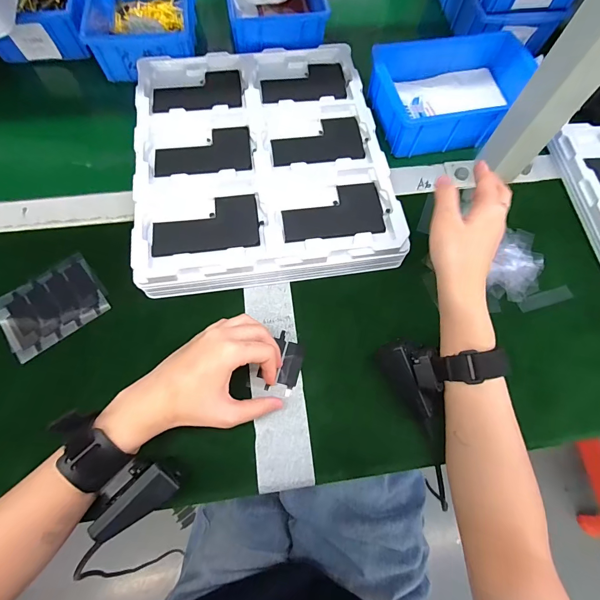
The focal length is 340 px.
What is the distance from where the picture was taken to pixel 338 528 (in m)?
0.414

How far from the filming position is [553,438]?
1.078ft

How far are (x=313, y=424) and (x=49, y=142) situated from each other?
2.238 feet

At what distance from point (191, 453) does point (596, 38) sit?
48.2 cm

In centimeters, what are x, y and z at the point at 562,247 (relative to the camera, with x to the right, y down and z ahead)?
(31.2, -6.2, 40.7)

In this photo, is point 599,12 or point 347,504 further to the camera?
point 347,504

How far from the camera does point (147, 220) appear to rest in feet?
1.153

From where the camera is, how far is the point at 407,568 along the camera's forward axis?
1.336ft

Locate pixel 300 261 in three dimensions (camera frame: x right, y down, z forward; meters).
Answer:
(0.000, -0.038, 0.341)

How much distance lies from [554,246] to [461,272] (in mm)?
215

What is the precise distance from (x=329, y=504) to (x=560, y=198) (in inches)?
19.04

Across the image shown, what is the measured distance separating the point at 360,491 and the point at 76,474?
324mm

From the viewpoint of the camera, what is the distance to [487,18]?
1.527ft

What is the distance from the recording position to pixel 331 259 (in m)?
0.349

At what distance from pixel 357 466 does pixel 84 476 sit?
0.219m

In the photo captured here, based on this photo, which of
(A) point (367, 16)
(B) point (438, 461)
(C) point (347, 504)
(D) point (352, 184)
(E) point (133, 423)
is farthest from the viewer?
(A) point (367, 16)

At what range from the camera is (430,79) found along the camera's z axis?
0.464m

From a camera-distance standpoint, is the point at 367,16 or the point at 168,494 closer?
the point at 168,494

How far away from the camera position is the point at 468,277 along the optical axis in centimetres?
28.3

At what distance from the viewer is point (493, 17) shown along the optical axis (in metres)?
0.464

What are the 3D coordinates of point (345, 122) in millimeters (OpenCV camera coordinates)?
(56, -215, 417)

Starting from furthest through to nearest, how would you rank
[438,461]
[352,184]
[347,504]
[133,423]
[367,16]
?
1. [367,16]
2. [347,504]
3. [352,184]
4. [438,461]
5. [133,423]

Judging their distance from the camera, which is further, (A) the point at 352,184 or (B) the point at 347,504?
(B) the point at 347,504
